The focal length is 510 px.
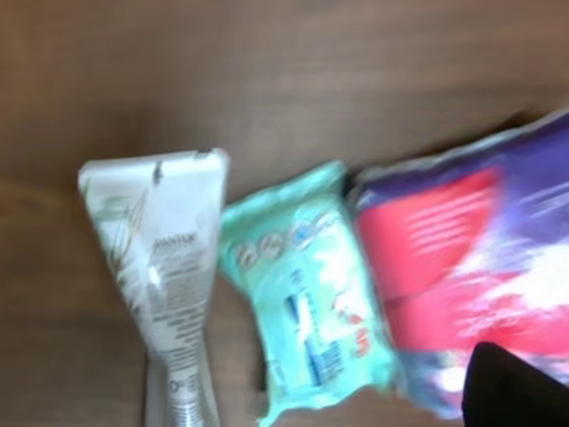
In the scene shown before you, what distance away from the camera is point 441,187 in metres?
0.244

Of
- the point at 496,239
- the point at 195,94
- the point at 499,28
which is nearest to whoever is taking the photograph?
the point at 496,239

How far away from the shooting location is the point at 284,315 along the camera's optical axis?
0.259 meters

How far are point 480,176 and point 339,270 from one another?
8.0cm

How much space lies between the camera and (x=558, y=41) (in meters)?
0.302

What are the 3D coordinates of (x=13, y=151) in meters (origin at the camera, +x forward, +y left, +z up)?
(0.256, 0.146, 0.033)

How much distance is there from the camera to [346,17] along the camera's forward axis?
0.917 ft

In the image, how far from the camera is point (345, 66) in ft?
0.928

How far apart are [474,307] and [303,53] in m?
0.155

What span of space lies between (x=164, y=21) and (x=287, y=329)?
17.4 centimetres

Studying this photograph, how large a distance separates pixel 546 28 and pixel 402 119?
0.317ft

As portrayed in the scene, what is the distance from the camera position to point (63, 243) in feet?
0.878

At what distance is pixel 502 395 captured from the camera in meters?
0.084

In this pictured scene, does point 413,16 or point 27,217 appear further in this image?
point 413,16

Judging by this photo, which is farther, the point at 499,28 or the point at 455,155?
the point at 499,28

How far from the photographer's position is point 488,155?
252 millimetres

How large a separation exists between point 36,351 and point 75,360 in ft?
0.073

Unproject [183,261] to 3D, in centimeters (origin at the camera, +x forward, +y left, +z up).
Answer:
(22.5, 4.6, -2.1)

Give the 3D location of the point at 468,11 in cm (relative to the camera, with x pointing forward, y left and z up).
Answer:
(29.1, -10.2, 11.3)

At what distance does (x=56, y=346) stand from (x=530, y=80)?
30.8 centimetres

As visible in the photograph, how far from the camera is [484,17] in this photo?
29.3 cm

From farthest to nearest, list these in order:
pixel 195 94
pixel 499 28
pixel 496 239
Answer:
1. pixel 499 28
2. pixel 195 94
3. pixel 496 239

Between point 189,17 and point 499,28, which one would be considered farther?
point 499,28
